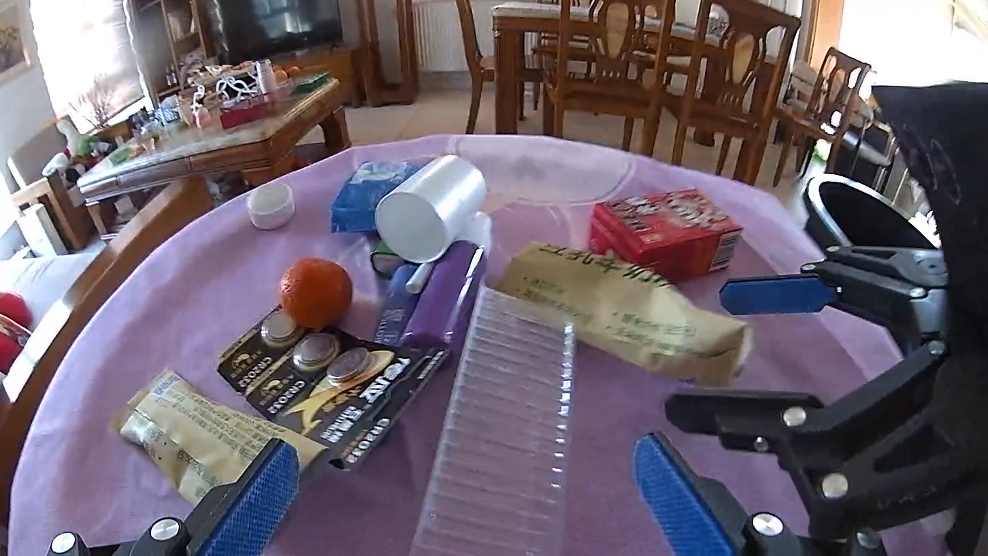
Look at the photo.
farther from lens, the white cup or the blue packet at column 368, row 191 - The blue packet.
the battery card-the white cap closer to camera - The battery card.
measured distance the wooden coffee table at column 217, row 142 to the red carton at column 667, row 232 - 168 cm.
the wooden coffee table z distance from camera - 131 cm.
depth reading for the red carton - 19 cm.
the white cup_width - 4 cm.
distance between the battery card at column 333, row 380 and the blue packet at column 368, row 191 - 14 cm.
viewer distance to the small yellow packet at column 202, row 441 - 14 cm.
